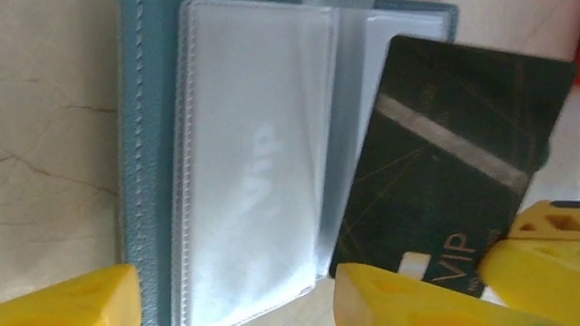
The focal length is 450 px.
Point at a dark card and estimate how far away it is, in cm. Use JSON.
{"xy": [465, 115], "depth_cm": 13.3}
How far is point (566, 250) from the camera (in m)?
0.140
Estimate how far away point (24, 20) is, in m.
0.096
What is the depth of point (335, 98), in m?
0.149
